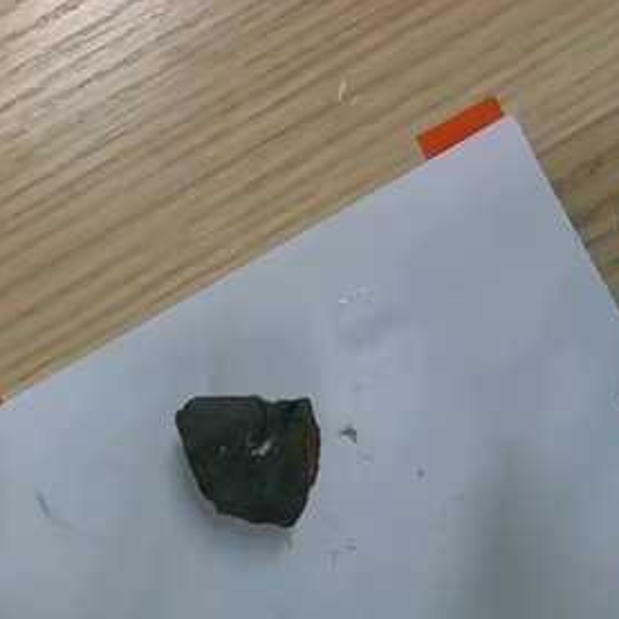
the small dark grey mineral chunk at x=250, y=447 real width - 24mm
